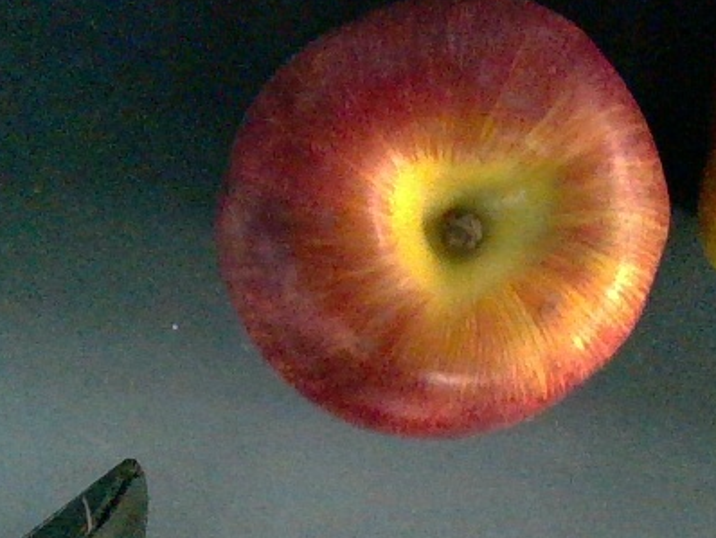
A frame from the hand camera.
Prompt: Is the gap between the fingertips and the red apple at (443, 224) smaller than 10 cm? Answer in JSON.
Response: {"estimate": true}

